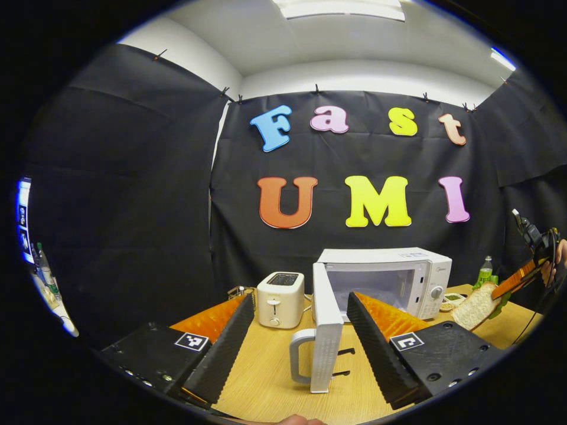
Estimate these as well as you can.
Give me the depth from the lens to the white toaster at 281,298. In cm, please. About 47.1 centimeters
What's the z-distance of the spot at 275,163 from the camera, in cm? About 103.1 centimeters
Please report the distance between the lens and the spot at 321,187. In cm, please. About 95.6 centimeters
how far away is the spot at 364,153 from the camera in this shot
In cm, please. About 92.4 centimeters
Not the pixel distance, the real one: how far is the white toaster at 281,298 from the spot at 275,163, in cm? About 80.5 centimeters
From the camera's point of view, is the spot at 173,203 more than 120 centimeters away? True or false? False
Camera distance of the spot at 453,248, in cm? About 68.9 centimeters
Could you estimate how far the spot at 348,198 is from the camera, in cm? About 91.1 centimeters
